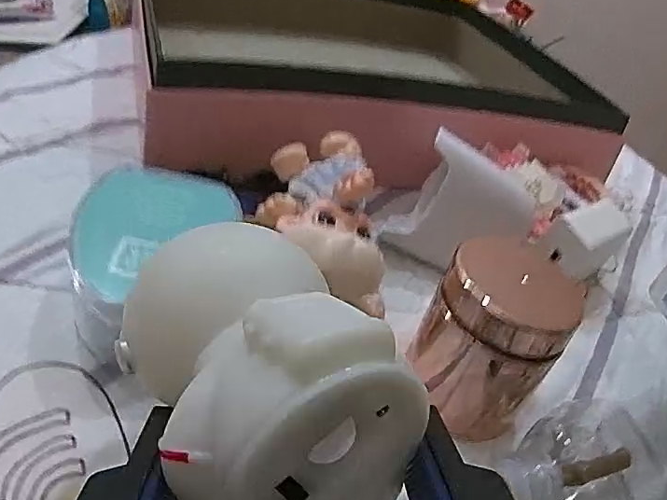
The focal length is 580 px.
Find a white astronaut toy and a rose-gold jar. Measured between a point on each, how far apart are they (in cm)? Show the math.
White astronaut toy: at (294, 431), depth ≈ 8.7 cm
Rose-gold jar: at (501, 317), depth ≈ 15.1 cm
Offset in the image plane ≈ 5.9 cm
Depth offset = 15.1 - 8.7 = 6.4 cm
Distance = √(offset in the image plane² + depth offset²) = √(5.9² + 6.4²) = 8.7 cm
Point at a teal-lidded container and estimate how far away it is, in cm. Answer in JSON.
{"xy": [128, 212], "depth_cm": 17.8}
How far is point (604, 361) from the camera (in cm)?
21.5
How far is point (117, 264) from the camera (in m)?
0.159
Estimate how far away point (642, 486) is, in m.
0.167
